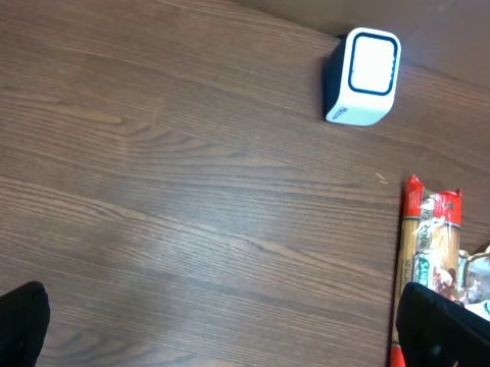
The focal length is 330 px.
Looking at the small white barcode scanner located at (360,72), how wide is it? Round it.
11 cm
